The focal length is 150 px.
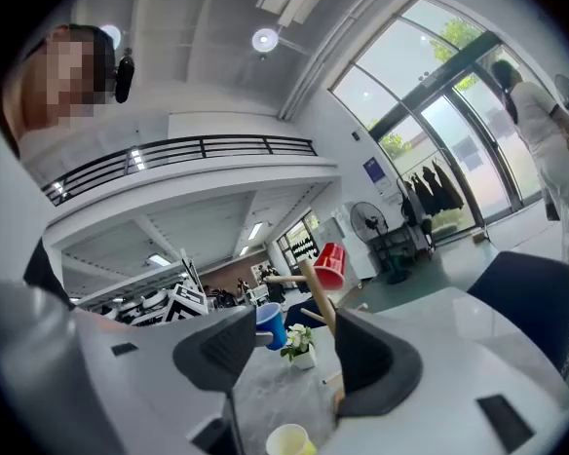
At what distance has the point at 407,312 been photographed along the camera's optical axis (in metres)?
0.36

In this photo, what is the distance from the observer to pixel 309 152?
3459mm

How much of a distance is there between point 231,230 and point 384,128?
446.4cm

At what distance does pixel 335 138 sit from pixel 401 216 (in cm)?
225.6

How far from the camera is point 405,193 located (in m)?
2.10

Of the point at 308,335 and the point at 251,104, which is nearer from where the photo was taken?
the point at 308,335

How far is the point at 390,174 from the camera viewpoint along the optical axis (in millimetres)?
2261

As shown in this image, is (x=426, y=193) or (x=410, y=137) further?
(x=410, y=137)

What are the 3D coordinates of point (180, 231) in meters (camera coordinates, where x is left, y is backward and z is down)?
(2.281, -2.914, 0.063)

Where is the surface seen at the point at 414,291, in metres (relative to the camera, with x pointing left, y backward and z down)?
(-1.624, -1.342, 0.799)

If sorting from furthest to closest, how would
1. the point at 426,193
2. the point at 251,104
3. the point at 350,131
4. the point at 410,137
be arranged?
the point at 251,104 > the point at 350,131 > the point at 410,137 > the point at 426,193

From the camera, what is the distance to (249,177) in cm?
217.5

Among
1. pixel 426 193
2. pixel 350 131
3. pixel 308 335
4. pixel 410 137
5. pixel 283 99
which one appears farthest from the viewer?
pixel 283 99

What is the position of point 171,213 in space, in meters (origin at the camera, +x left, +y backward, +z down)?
(1.989, -2.293, -0.259)

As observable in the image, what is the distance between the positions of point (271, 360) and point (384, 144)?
141.30 inches

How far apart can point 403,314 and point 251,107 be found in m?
4.75

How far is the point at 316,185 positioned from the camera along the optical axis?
3764mm

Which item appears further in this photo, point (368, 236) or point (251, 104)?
point (251, 104)

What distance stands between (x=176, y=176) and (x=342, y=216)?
3059 millimetres

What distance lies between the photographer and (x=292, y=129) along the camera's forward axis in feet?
12.38

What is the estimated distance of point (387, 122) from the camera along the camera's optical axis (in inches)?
84.91

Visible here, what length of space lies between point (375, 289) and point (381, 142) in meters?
2.86

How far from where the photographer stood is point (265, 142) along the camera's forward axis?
9.527 feet
